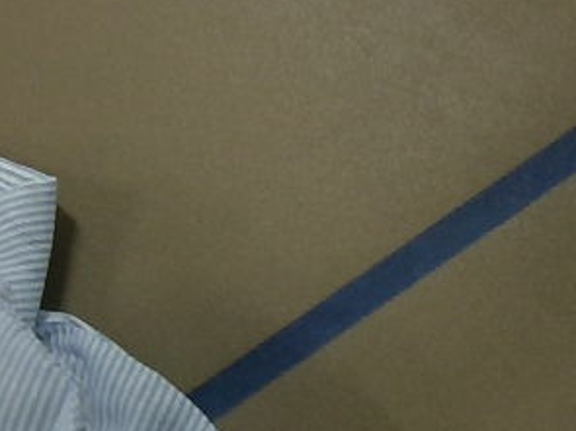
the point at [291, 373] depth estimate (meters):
0.22
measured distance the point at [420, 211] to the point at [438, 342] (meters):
0.03
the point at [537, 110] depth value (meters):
0.23
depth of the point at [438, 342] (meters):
0.21
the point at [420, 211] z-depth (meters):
0.23
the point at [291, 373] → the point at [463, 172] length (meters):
0.07
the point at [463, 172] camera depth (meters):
0.23
